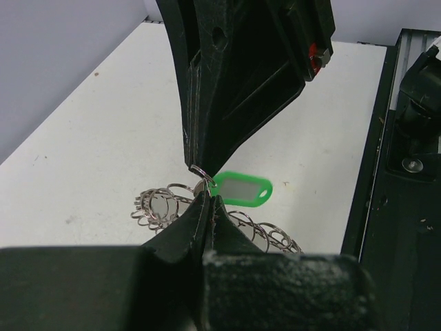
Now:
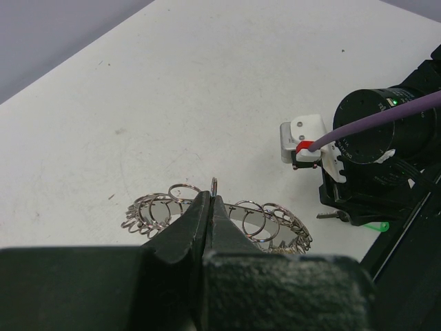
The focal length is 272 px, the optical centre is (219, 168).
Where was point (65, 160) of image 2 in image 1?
hidden
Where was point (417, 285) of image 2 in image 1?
[392, 276]
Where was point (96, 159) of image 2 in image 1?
hidden
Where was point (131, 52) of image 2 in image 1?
[65, 139]
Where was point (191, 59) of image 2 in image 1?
[126, 129]
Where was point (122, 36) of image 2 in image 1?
[54, 127]
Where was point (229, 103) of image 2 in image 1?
[171, 159]
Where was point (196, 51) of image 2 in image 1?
[128, 121]
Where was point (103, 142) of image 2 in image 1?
[55, 236]
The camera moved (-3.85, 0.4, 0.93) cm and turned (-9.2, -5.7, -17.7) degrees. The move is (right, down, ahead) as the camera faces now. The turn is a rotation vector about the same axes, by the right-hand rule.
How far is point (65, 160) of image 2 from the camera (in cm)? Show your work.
Same point in image 1: hidden, so can't triangulate
Estimated depth ~ 48.5 cm
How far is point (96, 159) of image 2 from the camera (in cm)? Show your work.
Same point in image 1: hidden, so can't triangulate
Estimated depth ~ 48.0 cm
